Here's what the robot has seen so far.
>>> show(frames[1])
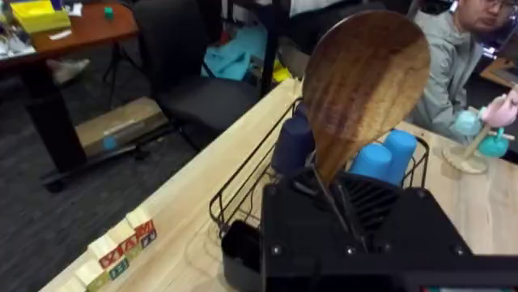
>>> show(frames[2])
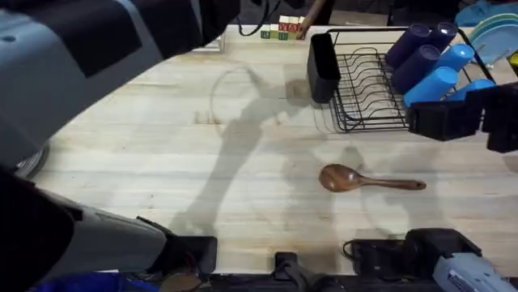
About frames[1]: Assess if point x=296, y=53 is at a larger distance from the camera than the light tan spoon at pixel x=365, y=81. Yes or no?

Yes.

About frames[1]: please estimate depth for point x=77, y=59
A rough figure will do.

2.5 metres.

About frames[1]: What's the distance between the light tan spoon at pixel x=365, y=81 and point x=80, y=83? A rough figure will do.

2.7 metres.

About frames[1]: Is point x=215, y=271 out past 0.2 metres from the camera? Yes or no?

Yes.

